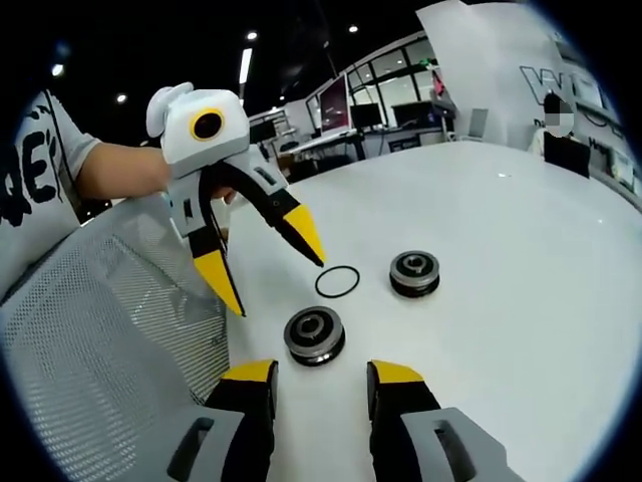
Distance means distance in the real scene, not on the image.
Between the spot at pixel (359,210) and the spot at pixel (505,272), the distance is 225 millimetres.
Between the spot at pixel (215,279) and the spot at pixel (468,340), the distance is 176 millimetres.
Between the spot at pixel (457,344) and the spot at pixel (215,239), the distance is 182 millimetres.
